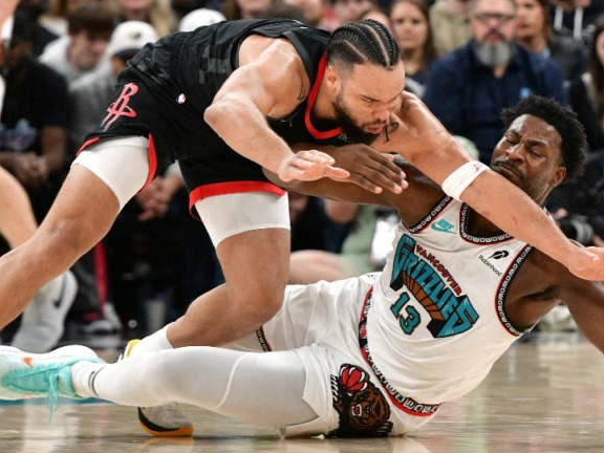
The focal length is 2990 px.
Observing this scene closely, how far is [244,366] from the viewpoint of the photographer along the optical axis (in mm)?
8073

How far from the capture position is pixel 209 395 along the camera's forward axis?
8.00m

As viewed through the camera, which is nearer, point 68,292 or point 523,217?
point 523,217

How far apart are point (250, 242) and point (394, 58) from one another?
4.15 ft

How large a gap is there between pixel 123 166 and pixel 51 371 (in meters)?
0.64

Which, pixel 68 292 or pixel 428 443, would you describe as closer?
pixel 428 443

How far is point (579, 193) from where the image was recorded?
54.5 feet

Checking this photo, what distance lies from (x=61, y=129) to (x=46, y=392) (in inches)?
305

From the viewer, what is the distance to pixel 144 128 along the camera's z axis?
28.8 feet

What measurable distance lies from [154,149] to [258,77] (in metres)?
0.91

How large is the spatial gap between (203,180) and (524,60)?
8986 mm

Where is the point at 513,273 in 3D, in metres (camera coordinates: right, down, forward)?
(0.59, 0.13, 8.31)

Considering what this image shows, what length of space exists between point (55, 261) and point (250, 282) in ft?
2.35

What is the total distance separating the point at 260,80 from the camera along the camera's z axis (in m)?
7.94

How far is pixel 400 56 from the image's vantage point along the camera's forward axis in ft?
26.5

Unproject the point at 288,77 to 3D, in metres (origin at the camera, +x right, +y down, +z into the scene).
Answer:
(-0.04, -0.40, 8.06)

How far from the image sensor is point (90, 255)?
1624 centimetres

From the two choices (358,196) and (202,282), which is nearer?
(358,196)

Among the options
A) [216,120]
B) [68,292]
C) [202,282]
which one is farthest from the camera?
[202,282]

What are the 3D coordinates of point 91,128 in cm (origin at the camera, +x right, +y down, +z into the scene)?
(-117, -55, 1669)

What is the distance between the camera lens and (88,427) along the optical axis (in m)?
9.23

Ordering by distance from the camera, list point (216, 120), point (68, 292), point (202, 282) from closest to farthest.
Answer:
point (216, 120)
point (68, 292)
point (202, 282)

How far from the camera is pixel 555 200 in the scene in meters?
16.8
